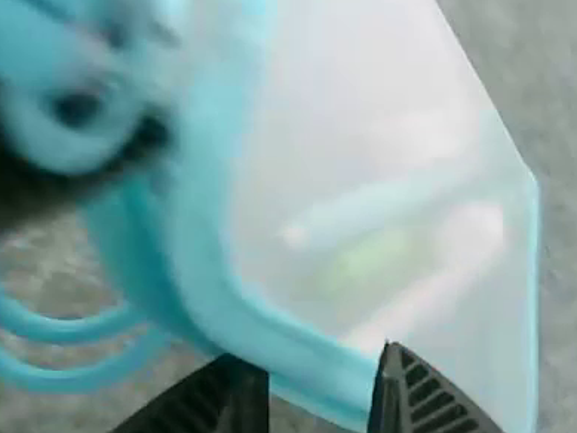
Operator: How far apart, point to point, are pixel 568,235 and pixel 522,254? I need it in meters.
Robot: Looks like 0.031 meters.
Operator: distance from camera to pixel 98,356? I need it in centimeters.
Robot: I'd say 20.5 centimeters.
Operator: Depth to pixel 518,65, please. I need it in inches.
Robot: Somewhere near 13.1 inches.
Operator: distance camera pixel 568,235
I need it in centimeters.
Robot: That's 30.7 centimeters.
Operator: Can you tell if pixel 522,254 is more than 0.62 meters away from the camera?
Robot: no
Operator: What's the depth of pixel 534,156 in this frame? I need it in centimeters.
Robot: Roughly 31.5 centimeters.
